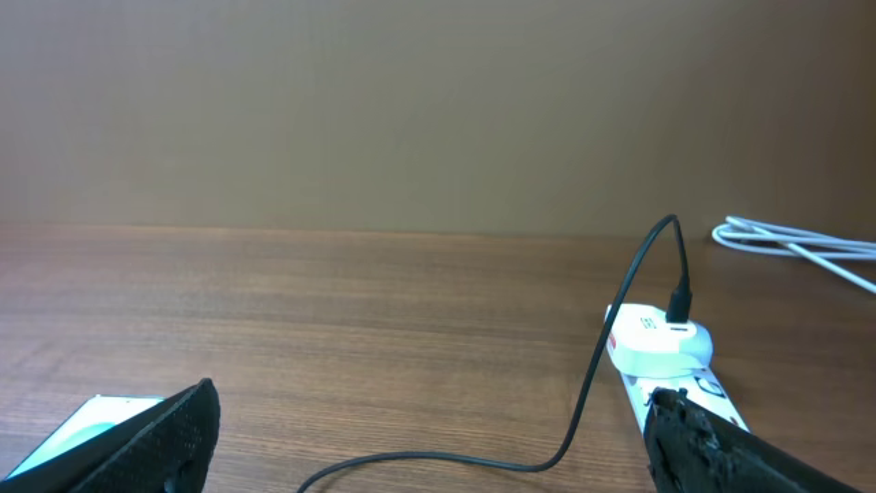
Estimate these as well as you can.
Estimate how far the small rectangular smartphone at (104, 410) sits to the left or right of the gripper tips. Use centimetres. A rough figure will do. 26 cm to the left or so.
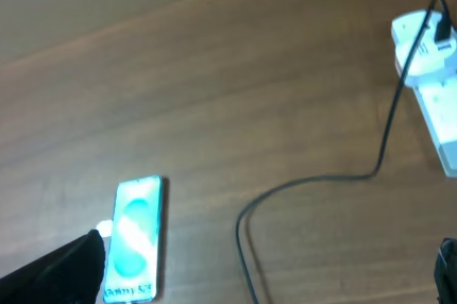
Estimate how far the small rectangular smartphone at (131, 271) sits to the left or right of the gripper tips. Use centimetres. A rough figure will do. 16 cm to the left or so.
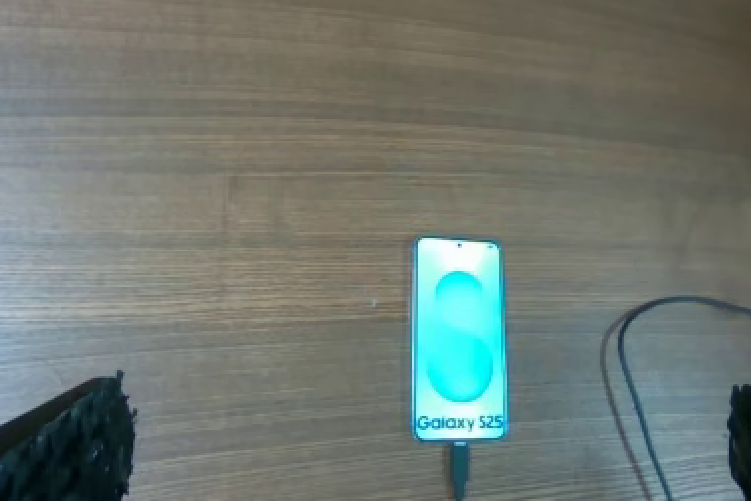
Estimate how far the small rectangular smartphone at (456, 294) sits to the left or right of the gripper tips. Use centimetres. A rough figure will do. 1 cm to the right or so.
